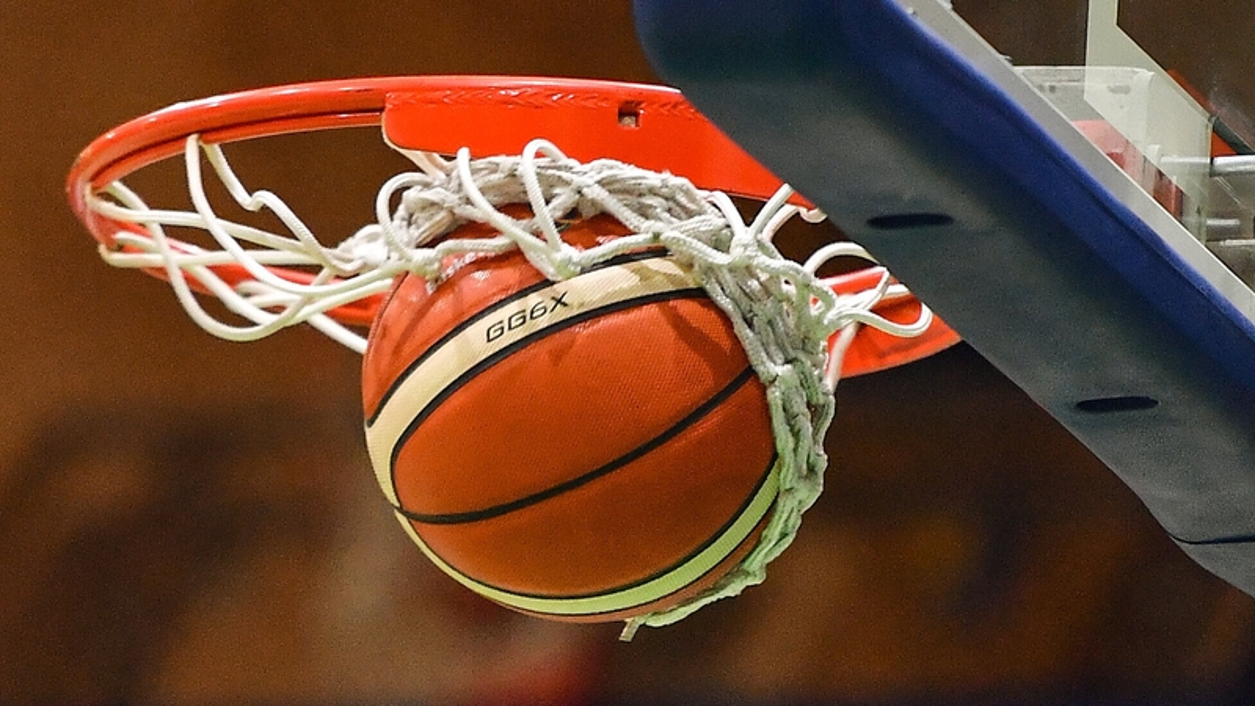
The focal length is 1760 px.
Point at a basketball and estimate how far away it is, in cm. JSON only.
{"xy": [570, 429], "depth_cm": 90.8}
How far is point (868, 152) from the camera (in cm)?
74.8
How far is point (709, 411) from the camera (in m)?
0.923
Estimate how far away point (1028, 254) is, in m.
0.791
